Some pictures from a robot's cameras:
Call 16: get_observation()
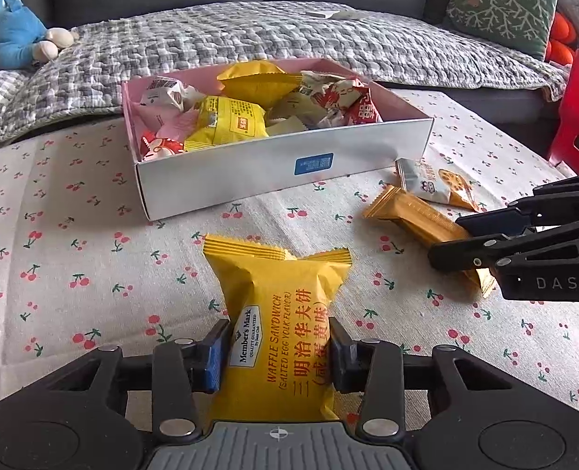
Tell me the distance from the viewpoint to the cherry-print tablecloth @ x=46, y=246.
20.8cm
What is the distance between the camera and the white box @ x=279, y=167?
24.7cm
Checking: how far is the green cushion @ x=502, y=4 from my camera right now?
79.1cm
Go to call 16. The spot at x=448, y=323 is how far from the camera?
18.1cm
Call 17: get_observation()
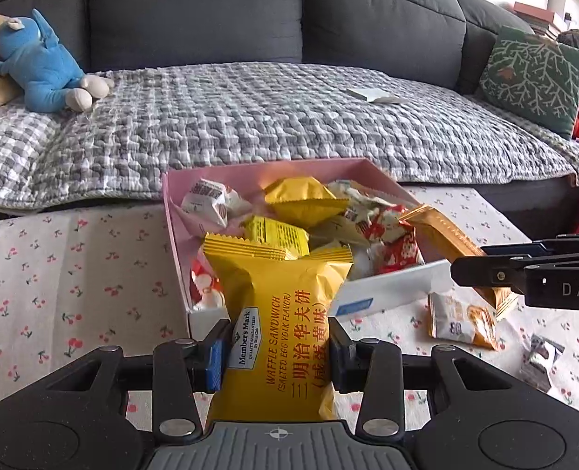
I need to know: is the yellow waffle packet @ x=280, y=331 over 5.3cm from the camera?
Yes
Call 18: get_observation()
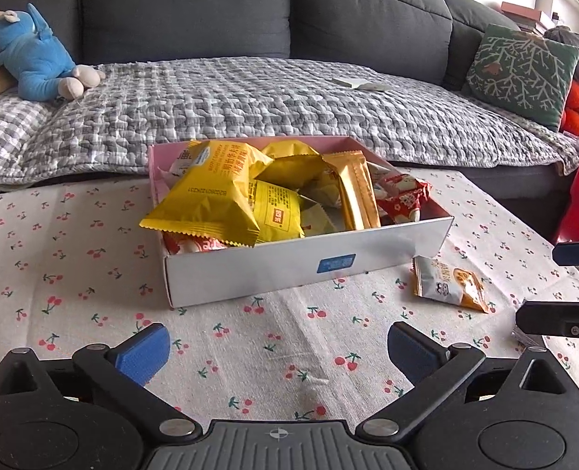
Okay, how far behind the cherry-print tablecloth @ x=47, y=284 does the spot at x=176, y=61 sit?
49.5cm
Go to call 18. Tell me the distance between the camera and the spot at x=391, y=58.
95.1cm
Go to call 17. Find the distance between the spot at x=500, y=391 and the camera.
6.5cm
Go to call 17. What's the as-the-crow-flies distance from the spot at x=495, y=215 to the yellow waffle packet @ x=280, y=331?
47.7cm
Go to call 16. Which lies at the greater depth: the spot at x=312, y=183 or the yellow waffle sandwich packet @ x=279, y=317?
The spot at x=312, y=183
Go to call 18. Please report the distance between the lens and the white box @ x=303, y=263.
25.3cm
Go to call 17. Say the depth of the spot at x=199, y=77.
66.4cm
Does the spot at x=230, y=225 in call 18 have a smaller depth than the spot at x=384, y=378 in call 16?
No
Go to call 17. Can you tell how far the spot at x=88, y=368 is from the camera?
8.0cm
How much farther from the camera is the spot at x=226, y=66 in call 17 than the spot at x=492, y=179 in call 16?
43.5cm
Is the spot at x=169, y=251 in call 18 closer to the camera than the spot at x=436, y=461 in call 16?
No
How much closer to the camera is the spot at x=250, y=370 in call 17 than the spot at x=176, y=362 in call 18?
9.2cm
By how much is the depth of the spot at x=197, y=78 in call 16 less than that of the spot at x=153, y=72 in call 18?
26.8cm
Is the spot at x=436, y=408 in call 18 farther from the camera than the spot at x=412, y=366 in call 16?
No
